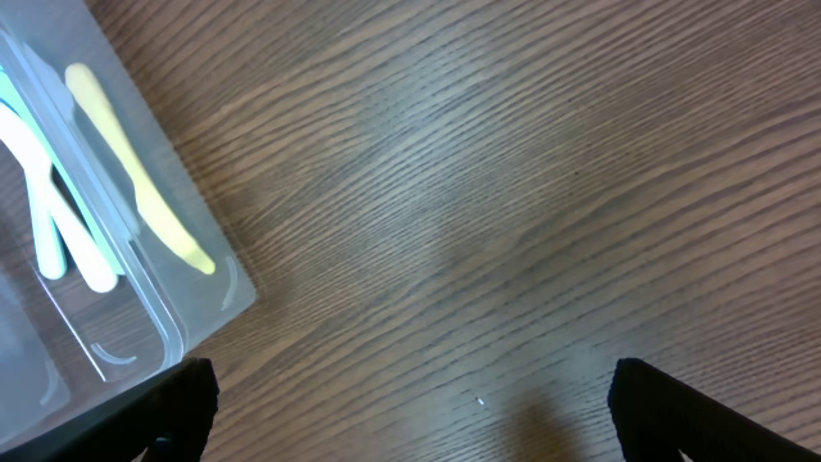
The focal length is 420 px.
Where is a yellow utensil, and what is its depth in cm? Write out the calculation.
Position in the image: (160, 218)
Opposite edges: (68, 68), (196, 269)
Apparent span = sqrt((196 - 68)**2 + (269 - 68)**2) = 238 px
True span ~ 17.2 cm
Depth = focal length * true span / apparent span = 420 * 17.2 / 238 = 30.4 cm
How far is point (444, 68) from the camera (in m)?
0.25
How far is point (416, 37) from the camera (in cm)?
25.5
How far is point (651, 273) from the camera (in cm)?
24.8
